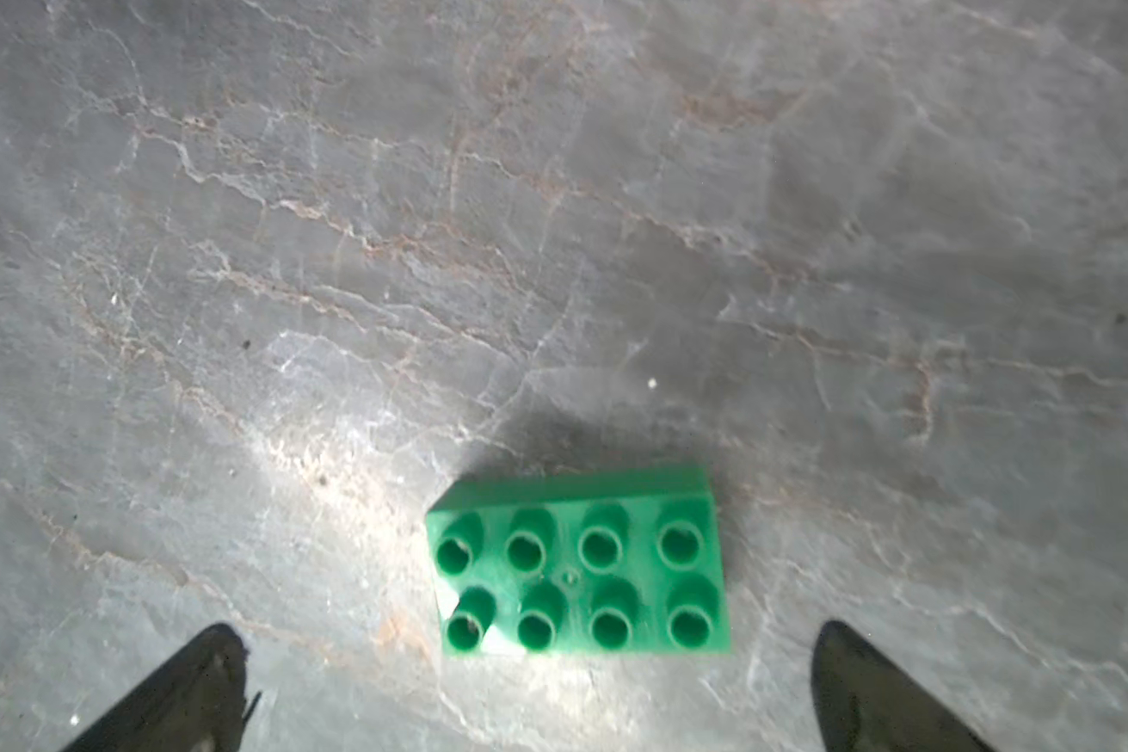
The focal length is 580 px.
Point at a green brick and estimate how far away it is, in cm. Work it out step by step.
Location: (576, 562)
Edge pixels: (436, 576), (720, 557)
Apparent span = sqrt((720 - 436)**2 + (576 - 557)**2) = 285 px
Real span ~ 6.1 cm
Depth = focal length * real span / apparent span = 580 * 6.1 / 285 = 12.4 cm
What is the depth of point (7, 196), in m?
0.173
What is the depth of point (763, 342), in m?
0.132
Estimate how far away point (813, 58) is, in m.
0.125
